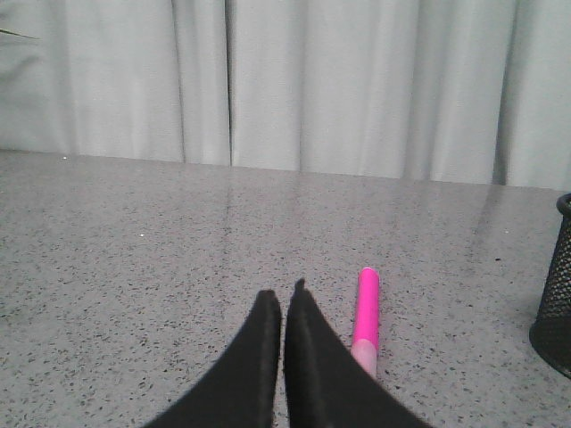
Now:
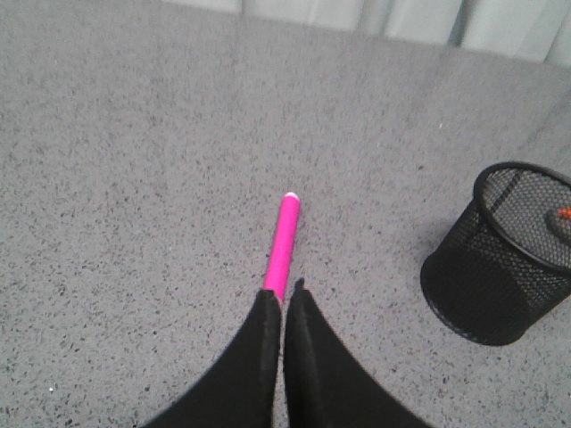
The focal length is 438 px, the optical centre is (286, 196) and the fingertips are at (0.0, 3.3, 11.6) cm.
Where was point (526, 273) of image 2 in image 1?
out of view
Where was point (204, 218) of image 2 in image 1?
[282, 291]
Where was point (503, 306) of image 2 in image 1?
out of view
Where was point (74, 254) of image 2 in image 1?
[157, 315]
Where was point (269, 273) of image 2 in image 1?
[357, 334]
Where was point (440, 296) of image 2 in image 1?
[559, 354]
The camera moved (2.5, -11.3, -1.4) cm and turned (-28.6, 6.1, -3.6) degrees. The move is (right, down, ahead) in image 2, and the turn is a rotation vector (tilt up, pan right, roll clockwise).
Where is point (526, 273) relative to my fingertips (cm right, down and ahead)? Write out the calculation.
In image 1: out of view, so can't triangulate
Estimated depth: about 25.2 cm
Right of the camera = (x - centre x) * depth / focal length = (526 - 286) * 25.2 / 438 = 13.8 cm
Down from the camera = (y - centre y) * depth / focal length = (273 - 196) * 25.2 / 438 = 4.4 cm
Offset = (right, down, depth) - fingertips = (13.8, 4.4, 25.2) - (0.0, 3.3, 11.6) = (13.8, 1.1, 13.6) cm
If I closed now, would that point be between the fingertips? no
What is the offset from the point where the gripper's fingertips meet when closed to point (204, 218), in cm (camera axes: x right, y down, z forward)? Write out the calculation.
In image 1: (282, 291)
Lens distortion: small
With the camera's turn undone = (282, 291) rotated by (28.6, -6.1, 3.6) degrees = (235, 65)
Shift in y = 65 - 218 = -153 px
Pixels from centre = 65 - 196 = -131 px
Depth = (focal length * move down - pixels from centre * move ahead) / shift = (438 * (-11.3) - (-131) * (-1.4)) / (-153) = (-4949.4 - 183.4) / (-153) = -5132.8 / (-153) = 33.5 cm
Right of the camera = (x - centre x) * depth / focal length = (204 - 286) * 33.5 / 438 = -6.3 cm
Down from the camera = (y - centre y) * depth / focal length = (218 - 196) * 33.5 / 438 = 1.7 cm
Offset = (right, down, depth) - fingertips = (-6.3, 1.7, 33.5) - (0.0, 3.3, 11.6) = (-6.3, -1.6, 21.9) cm
If I closed now, would that point be between the fingertips? no
